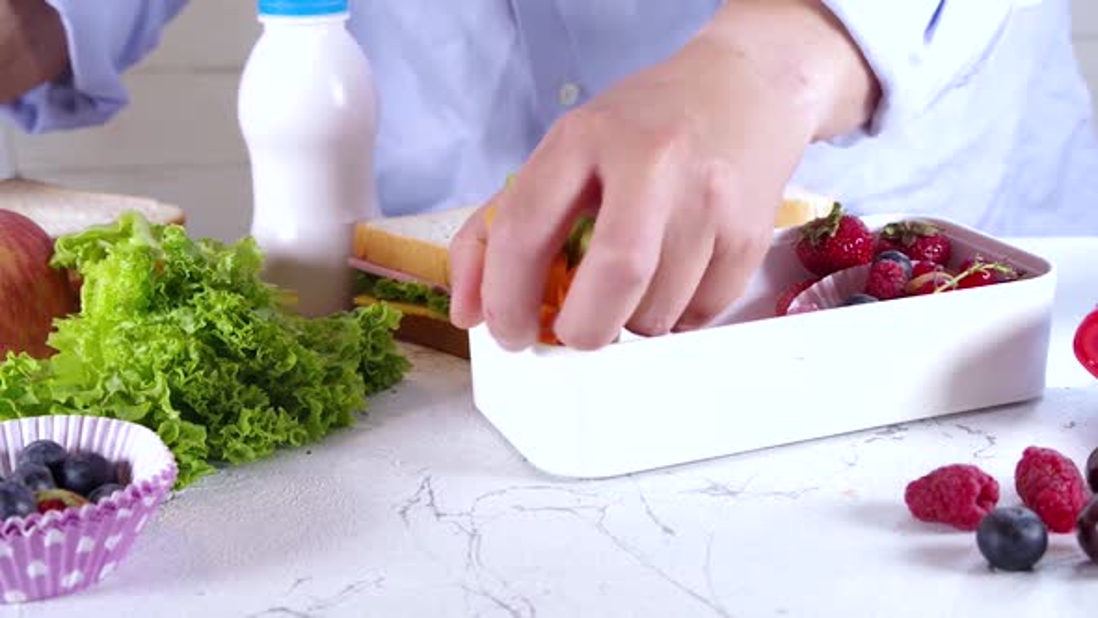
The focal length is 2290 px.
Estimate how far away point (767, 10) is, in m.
0.65
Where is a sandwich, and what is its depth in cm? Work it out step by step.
Position in the image: (427, 267)
Endpoints: (360, 285), (829, 211)
Size in pixels = √((829 - 360)² + (285 - 211)²) = 475 px
Real size ≈ 16.3 cm
Distance = focal length × real size / size in pixels = 2290 × 16.3 / 475 = 78.6 cm
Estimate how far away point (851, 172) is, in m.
0.99
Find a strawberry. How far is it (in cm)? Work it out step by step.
Position in the image: (834, 242)
Endpoints: (797, 252), (871, 233)
Size in pixels = √((871 - 797)² + (252 - 233)²) = 76 px
Real size ≈ 2.4 cm
Distance = focal length × real size / size in pixels = 2290 × 2.4 / 76 = 72.3 cm
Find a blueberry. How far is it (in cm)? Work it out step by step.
Position in the image: (1011, 538)
Endpoints: (976, 531), (1046, 546)
Size in pixels = √((1046 - 976)² + (546 - 531)²) = 72 px
Real size ≈ 1.9 cm
Distance = focal length × real size / size in pixels = 2290 × 1.9 / 72 = 60.4 cm
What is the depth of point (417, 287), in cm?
78.3
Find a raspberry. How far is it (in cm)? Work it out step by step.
Position in the image: (953, 496)
Endpoints: (905, 499), (998, 494)
Size in pixels = √((998 - 905)² + (499 - 494)²) = 93 px
Real size ≈ 2.5 cm
Distance = focal length × real size / size in pixels = 2290 × 2.5 / 93 = 61.6 cm
